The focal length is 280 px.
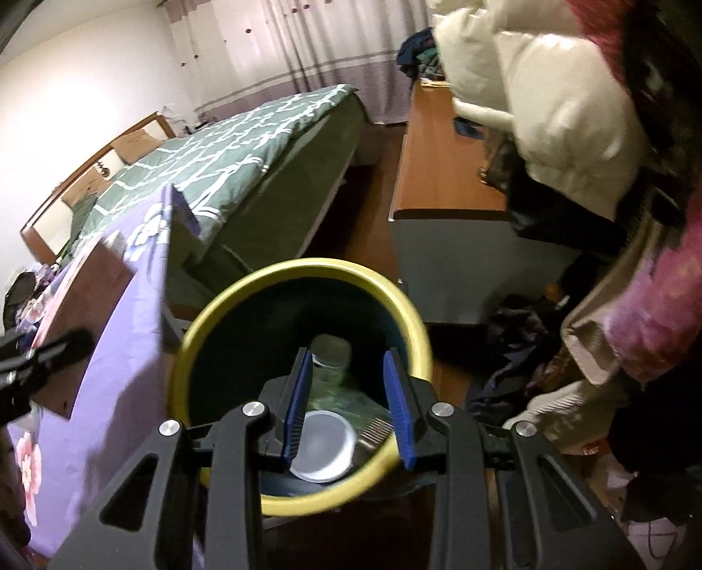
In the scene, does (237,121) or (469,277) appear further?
(237,121)

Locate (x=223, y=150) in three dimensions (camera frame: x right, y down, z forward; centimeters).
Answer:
(-64.6, -68.7, 120.0)

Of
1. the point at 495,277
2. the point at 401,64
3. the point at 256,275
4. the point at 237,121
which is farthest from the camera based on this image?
the point at 237,121

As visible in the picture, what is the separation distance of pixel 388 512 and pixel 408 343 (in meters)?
0.719

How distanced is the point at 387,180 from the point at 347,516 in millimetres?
1844

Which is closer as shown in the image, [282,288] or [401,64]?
[282,288]

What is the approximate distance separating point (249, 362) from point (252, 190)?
67.5 centimetres

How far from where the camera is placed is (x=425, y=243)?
0.555 m

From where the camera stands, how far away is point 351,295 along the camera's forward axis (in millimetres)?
273

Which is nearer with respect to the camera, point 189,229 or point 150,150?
point 189,229

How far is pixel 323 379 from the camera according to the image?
32.6 centimetres

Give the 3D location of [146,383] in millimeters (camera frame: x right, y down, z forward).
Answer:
(-160, 76, 165)

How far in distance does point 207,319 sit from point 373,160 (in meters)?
2.082

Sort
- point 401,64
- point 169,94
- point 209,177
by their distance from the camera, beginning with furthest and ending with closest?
point 169,94 → point 401,64 → point 209,177

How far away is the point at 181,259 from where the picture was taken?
582 mm

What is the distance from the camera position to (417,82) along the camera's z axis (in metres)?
1.423

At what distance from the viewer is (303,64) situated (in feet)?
7.010

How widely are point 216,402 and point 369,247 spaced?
119.9 cm

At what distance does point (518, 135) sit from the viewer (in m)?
0.163

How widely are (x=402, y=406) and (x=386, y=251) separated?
1287 millimetres

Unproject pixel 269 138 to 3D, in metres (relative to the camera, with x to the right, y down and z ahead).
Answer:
(-0.331, -0.605, 1.004)

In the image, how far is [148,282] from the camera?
0.254 m

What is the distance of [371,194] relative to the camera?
1.713m
